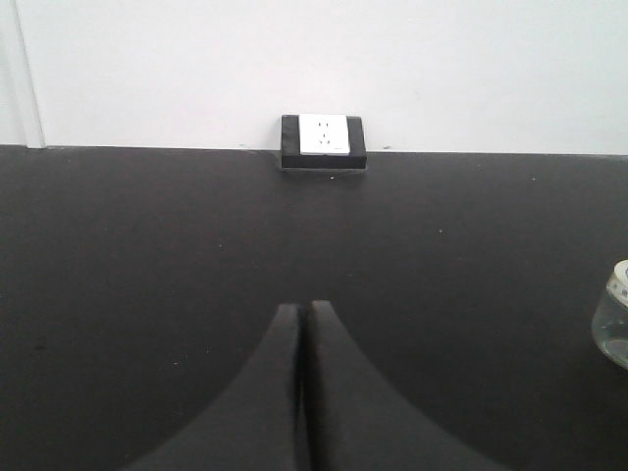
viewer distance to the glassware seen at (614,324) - 42.7 centimeters
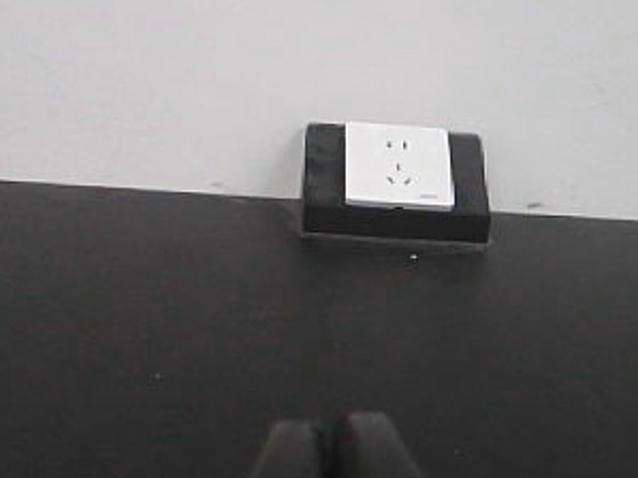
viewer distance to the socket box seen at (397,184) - 82.0 centimeters
